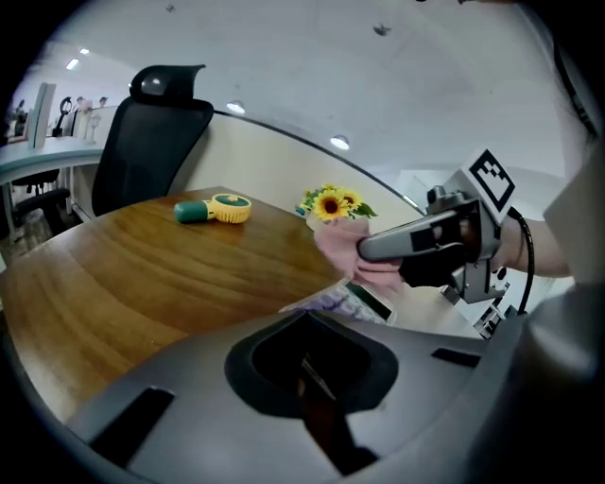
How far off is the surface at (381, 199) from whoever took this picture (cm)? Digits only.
55.1

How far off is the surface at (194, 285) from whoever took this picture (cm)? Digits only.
12.1

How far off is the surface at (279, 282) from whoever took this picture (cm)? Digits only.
18.5

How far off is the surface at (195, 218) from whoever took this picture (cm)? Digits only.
20.3

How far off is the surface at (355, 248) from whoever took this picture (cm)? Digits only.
15.7

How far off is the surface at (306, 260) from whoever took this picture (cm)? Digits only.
27.0

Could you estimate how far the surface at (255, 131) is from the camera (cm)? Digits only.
42.8

